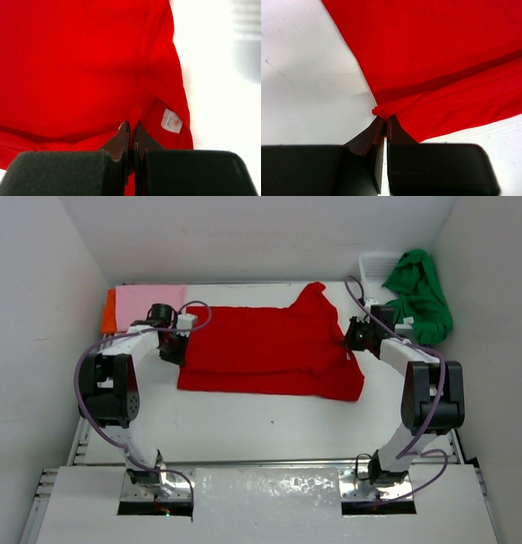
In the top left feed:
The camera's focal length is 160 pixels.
Question: Would you mind estimating how wide the white label located at (171,121) is (inches)? A rough figure will do. Write numbers in words.
Answer: one inch

